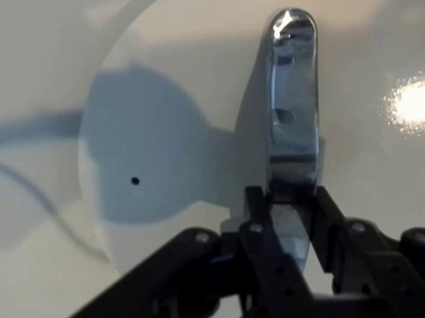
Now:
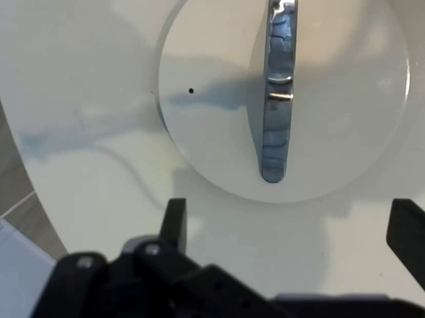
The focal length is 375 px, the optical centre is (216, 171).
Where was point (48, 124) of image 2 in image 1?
out of view
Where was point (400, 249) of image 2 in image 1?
on the gripper
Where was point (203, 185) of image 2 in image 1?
hidden
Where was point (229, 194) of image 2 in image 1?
hidden
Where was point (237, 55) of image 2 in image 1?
[218, 113]
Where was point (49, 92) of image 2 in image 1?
out of view
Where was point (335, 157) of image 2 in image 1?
hidden
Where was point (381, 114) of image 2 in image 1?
out of view
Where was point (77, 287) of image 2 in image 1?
on the gripper
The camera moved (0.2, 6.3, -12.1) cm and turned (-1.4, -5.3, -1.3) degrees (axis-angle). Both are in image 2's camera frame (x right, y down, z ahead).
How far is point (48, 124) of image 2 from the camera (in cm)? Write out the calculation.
In image 1: out of view, so can't triangulate
Depth by eye ≈ 37.1 cm
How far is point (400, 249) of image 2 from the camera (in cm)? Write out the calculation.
In image 1: it moves with the camera, so can't triangulate
Depth by eye ≈ 14.9 cm
